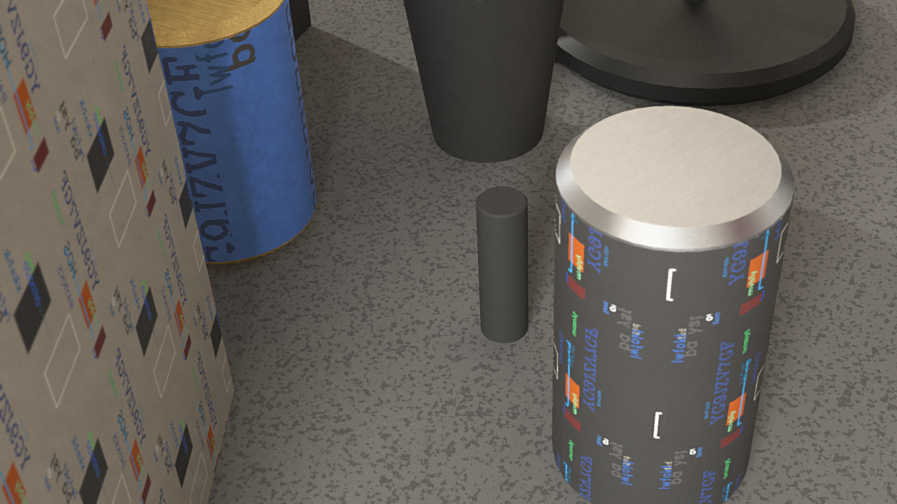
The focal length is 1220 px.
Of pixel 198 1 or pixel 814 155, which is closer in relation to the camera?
pixel 198 1

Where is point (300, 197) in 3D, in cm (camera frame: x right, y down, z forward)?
(-6.1, -2.3, 50.6)

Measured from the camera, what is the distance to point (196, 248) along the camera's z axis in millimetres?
398

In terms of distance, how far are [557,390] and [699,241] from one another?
9.0cm

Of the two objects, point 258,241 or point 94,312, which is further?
point 258,241

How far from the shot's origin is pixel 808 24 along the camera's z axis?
601 millimetres

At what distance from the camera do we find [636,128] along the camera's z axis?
354 mm

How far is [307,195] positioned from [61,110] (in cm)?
23.2

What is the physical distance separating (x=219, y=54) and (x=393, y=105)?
16.2cm

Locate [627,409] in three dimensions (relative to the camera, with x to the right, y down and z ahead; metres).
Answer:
(0.053, 0.047, 0.360)

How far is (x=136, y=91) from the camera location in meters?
0.337

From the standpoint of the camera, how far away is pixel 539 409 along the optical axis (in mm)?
436

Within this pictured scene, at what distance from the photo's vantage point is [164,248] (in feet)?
1.188

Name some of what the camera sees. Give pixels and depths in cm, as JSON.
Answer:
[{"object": "can", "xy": [663, 302], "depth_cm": 33.0}]

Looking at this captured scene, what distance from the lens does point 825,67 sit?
0.586m

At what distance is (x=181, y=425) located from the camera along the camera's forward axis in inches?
14.89

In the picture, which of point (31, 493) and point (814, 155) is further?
point (814, 155)
